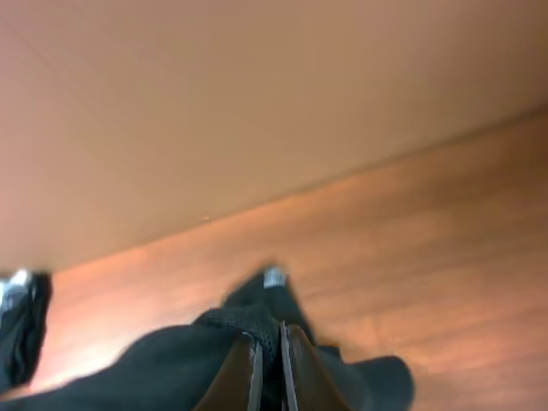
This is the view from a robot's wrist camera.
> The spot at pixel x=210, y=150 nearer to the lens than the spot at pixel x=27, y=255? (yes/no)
yes
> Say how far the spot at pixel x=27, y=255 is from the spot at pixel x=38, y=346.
7.5 inches
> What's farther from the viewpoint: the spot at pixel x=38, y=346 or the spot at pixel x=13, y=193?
the spot at pixel x=38, y=346
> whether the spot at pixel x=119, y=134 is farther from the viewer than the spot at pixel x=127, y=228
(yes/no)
no
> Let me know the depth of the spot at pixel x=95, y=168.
24.3 inches
